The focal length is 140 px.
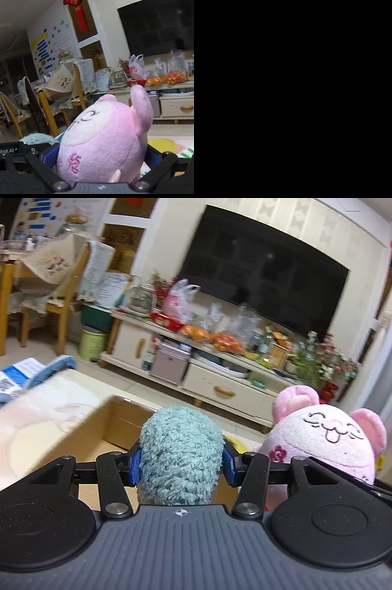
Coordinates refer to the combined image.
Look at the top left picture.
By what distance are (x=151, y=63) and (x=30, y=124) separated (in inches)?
84.08

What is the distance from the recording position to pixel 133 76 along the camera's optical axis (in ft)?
4.36

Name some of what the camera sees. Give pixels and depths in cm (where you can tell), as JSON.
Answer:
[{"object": "teal toy", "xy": [36, 139]}, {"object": "round pink plush animal", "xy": [102, 145], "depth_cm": 8.2}, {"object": "TV cabinet", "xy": [186, 106], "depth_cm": 103.9}]

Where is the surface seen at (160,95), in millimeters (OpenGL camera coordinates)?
(608, 30, -1234)

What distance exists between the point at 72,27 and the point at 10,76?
2.66 meters

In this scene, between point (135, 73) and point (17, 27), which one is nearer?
point (135, 73)

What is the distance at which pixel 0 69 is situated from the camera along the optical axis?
315.1 cm

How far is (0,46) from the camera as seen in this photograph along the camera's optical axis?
9.050 ft

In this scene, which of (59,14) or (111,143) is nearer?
(111,143)

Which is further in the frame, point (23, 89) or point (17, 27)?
point (17, 27)

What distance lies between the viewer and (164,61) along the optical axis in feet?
4.15

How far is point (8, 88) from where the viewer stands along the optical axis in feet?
10.95

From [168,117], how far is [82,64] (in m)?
1.10

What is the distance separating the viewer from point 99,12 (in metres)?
1.56

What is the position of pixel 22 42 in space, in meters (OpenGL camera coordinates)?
(-1.978, 1.518, -3.118)

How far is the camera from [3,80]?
3.21m

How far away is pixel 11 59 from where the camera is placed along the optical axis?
3.43 m

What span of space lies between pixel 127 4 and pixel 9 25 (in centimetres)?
225.9
